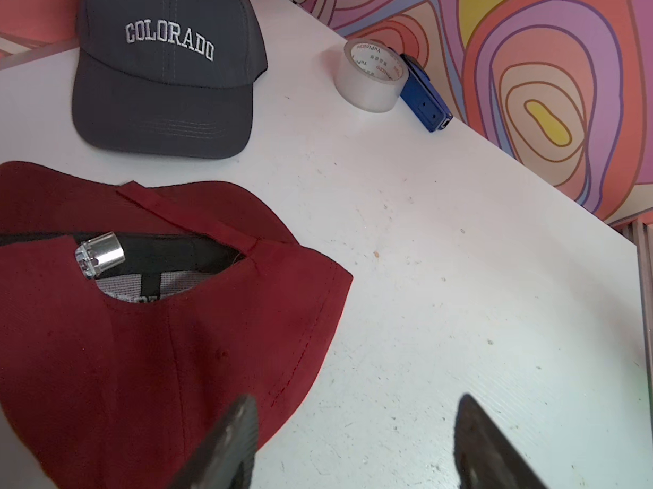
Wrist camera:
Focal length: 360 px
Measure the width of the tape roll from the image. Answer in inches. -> 3.6 inches
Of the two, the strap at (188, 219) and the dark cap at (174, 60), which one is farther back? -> the dark cap
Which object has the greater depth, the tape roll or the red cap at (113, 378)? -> the tape roll
